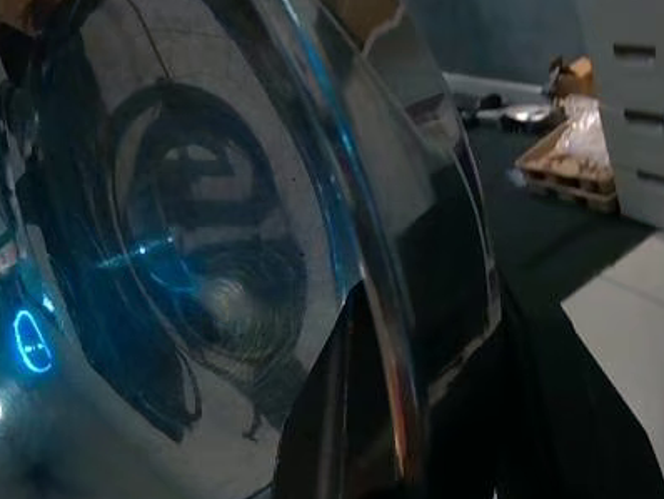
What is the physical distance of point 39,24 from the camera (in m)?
0.126

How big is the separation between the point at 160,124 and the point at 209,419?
0.205 ft

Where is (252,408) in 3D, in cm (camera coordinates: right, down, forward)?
(-1.5, 3.1, 13.7)

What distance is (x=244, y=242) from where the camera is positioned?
12.4 cm

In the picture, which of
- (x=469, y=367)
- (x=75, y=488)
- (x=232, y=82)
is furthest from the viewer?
(x=75, y=488)

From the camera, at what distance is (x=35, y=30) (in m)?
0.128

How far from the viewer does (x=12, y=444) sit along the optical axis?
0.170 m

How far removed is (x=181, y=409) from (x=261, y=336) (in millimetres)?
33

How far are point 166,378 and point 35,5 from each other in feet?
0.262

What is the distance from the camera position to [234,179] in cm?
11.9

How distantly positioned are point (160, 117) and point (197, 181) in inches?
0.52

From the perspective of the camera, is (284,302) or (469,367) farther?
(284,302)

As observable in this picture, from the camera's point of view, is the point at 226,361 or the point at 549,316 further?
the point at 226,361

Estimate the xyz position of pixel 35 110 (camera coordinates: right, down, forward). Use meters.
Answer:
(-0.061, -0.029, 0.141)

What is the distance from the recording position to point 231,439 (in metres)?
0.142

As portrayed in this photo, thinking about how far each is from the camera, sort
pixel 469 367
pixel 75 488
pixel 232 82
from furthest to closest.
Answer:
1. pixel 75 488
2. pixel 232 82
3. pixel 469 367

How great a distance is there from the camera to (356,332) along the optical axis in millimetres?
73

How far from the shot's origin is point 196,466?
148mm

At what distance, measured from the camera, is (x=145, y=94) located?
0.400ft

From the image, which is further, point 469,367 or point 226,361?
point 226,361

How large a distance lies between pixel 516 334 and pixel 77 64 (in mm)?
96

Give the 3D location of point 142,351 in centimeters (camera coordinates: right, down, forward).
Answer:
(-4.1, 2.2, 15.4)
